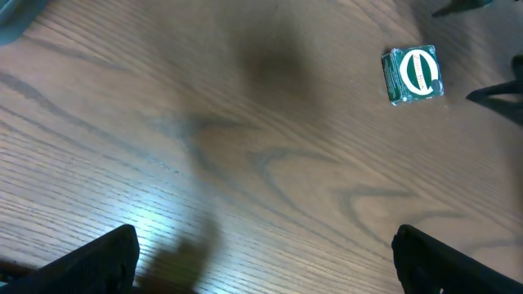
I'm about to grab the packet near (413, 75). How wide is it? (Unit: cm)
6.6

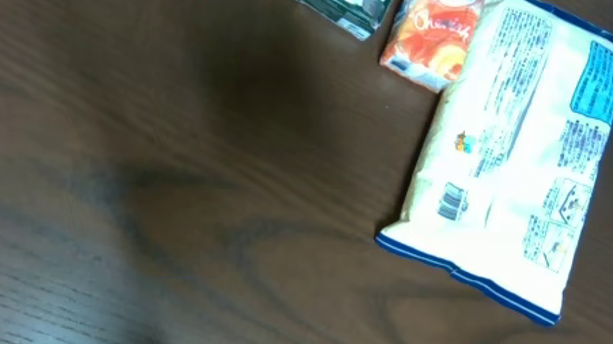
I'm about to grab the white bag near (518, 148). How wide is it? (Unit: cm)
11.6

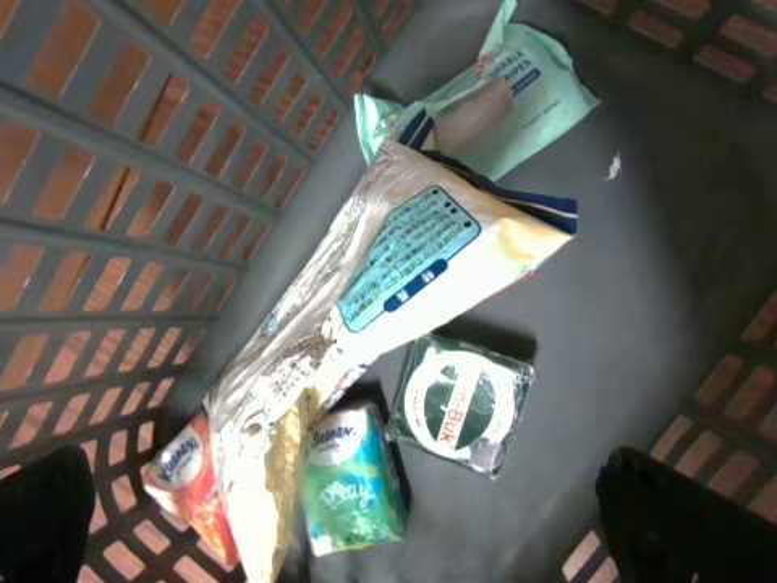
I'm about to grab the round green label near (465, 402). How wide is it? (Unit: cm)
6.4

